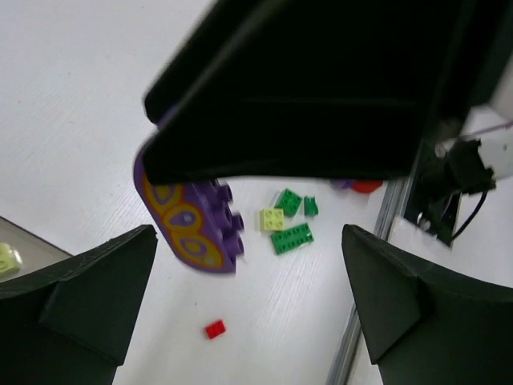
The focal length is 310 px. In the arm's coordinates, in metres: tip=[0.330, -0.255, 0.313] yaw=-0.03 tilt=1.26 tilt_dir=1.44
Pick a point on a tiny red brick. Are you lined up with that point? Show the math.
Tiny red brick: pixel (214, 329)
Going straight down, the gripper lands at: (246, 231)
Error right in the image ≈ 0.040 m (measured parallel to the ground, though from here the point appears left of the landing spot)
Error up in the image ≈ -0.057 m
Image right, in the arm's axes = (cos(yaw), sin(yaw)) = (cos(-0.03), sin(-0.03)) = (1.000, -0.030)
Image up, in the arm's axes = (-sin(yaw), cos(yaw)) = (0.030, 1.000)
Move = error right · image right + error up · image up = 0.040 · (1.000, -0.030) + (-0.057) · (0.030, 1.000) = (0.038, -0.058) m
Target = tip + move = (0.330, -0.255) + (0.038, -0.058) = (0.368, -0.313) m
Length of the move = √(0.038² + (-0.058)²) = 0.069 m
Lined up (within 0.02 m)? 0.069 ≥ 0.02, so no
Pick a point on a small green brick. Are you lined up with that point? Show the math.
Small green brick: pixel (287, 240)
Going straight down, the gripper lands at: (246, 231)
Error right in the image ≈ 0.143 m
Error up in the image ≈ 0.066 m (measured parallel to the ground, though from here the point appears below the landing spot)
Image right, in the arm's axes = (cos(yaw), sin(yaw)) = (cos(-0.03), sin(-0.03)) = (1.000, -0.030)
Image up, in the arm's axes = (-sin(yaw), cos(yaw)) = (0.030, 1.000)
Move = error right · image right + error up · image up = 0.143 · (1.000, -0.030) + 0.066 · (0.030, 1.000) = (0.145, 0.062) m
Target = tip + move = (0.330, -0.255) + (0.145, 0.062) = (0.475, -0.193) m
Length of the move = √(0.145² + 0.062²) = 0.158 m
Lined up (within 0.02 m)? 0.158 ≥ 0.02, so no
